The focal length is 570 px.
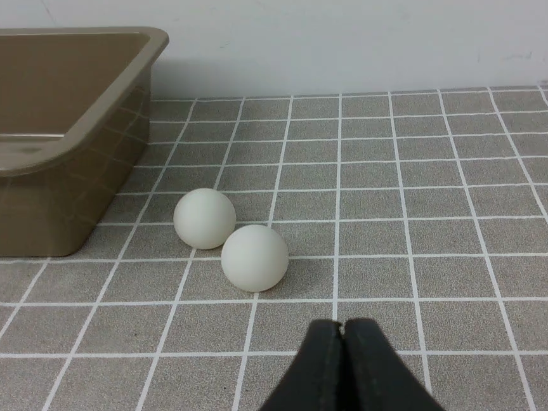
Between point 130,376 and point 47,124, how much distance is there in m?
0.310

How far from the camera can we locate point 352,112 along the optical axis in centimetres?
55.4

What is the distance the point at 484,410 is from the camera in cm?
27.3

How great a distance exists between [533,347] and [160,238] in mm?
255

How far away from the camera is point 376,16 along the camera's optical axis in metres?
0.534

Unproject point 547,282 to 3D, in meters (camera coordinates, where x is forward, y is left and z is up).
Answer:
(0.338, -0.166, -0.047)

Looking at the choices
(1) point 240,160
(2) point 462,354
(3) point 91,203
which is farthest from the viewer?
(1) point 240,160

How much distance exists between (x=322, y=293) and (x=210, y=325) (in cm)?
7.0

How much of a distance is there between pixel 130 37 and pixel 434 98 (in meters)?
0.288

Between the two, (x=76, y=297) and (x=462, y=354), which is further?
(x=76, y=297)

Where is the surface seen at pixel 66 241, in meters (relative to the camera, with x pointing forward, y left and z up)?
(0.399, 0.138, -0.025)

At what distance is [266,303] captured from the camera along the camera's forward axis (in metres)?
0.352

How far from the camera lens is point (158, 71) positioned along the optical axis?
0.591m

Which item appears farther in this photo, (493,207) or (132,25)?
(132,25)

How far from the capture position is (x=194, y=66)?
1.909 ft

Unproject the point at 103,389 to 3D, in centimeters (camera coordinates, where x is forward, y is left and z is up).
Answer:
(31.4, 9.0, -9.8)

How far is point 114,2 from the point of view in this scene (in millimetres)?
546

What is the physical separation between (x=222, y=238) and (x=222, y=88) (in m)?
0.252

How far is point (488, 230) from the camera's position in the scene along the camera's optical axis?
0.385m

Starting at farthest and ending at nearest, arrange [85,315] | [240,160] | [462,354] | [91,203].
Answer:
[240,160], [91,203], [85,315], [462,354]

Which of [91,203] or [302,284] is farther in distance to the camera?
[91,203]

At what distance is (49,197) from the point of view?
1.199 ft

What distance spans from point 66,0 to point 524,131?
42.8 cm
